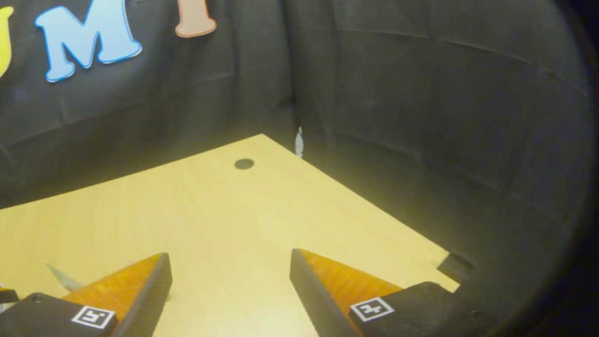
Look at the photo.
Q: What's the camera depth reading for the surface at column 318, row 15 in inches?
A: 30.7 inches
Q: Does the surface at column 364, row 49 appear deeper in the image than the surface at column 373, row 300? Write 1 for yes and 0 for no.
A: 1
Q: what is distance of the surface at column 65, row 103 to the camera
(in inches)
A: 20.0 inches
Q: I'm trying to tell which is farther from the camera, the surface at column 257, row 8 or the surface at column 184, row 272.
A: The surface at column 257, row 8
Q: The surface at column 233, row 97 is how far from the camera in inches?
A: 34.9 inches
